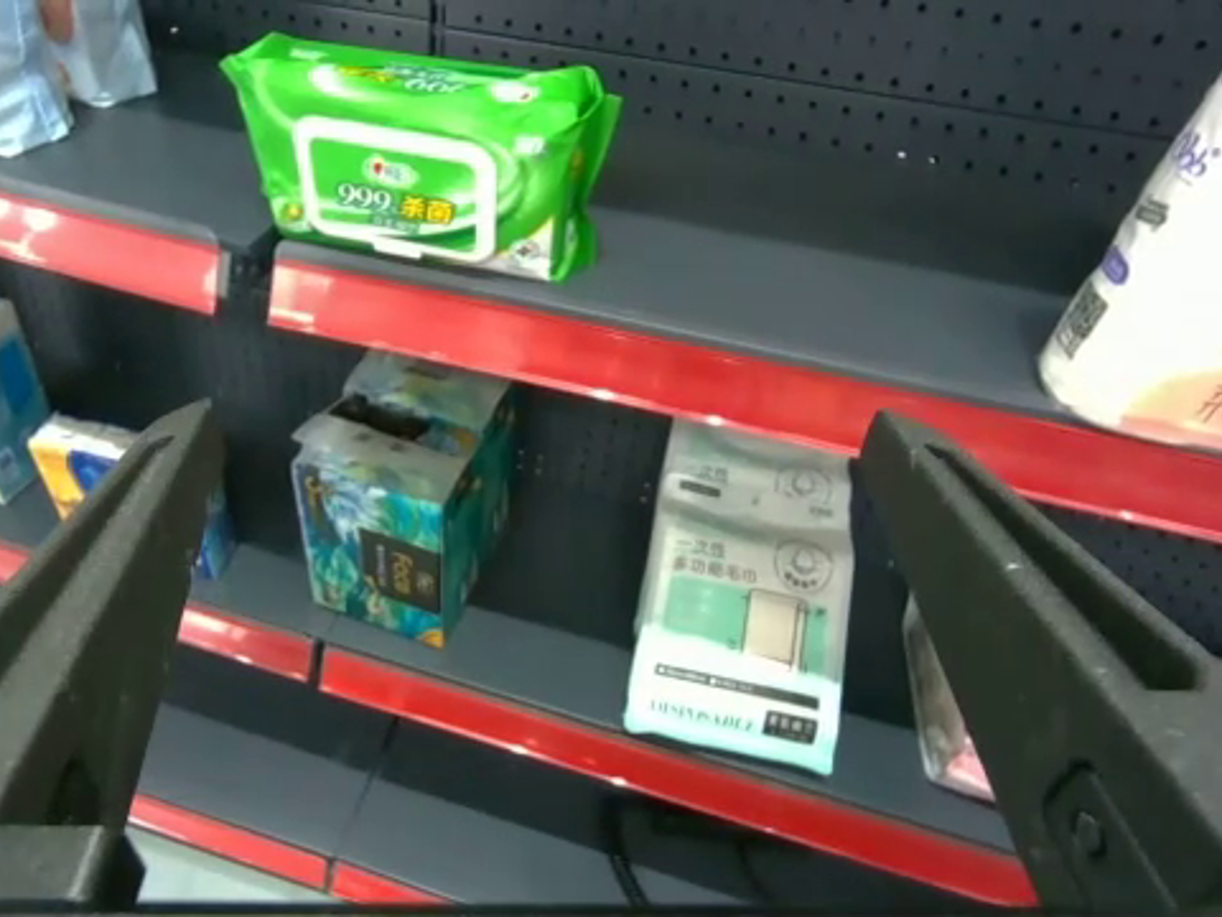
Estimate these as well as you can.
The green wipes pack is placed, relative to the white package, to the left in this shot.
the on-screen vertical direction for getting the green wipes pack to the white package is down
